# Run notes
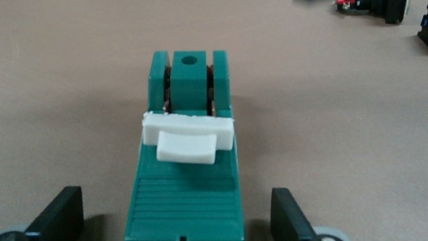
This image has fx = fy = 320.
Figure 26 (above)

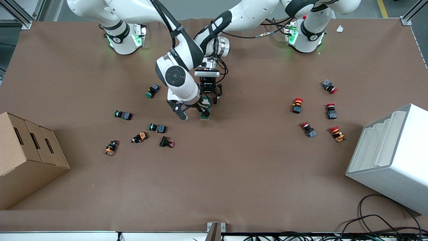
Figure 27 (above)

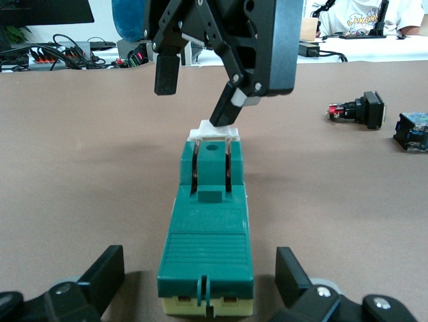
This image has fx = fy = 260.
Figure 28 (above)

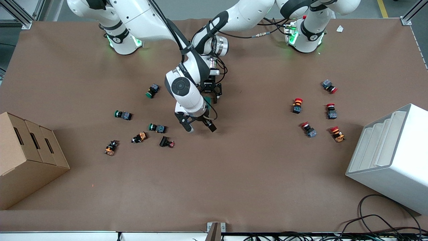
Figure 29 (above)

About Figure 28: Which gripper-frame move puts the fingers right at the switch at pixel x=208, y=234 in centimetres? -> 0.7 to the right, 2.9 up, 3.1 back
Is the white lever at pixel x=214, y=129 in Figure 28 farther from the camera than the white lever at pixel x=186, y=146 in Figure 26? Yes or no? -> yes
